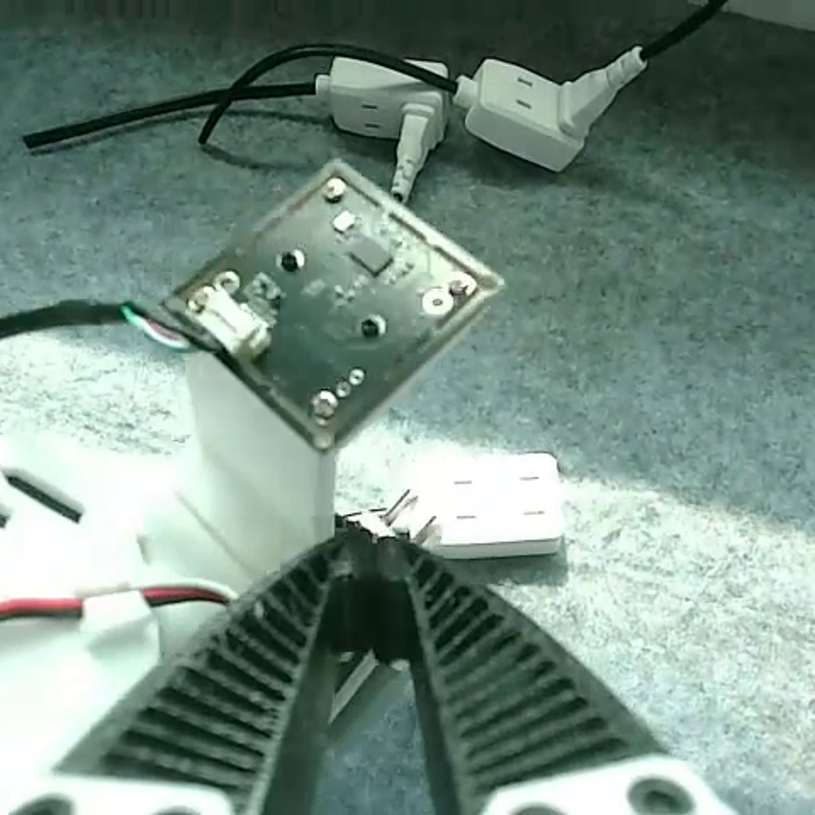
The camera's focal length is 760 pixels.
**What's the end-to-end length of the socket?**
About 56 mm.

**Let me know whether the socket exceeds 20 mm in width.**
Yes.

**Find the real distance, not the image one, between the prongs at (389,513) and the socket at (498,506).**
About 36 mm.

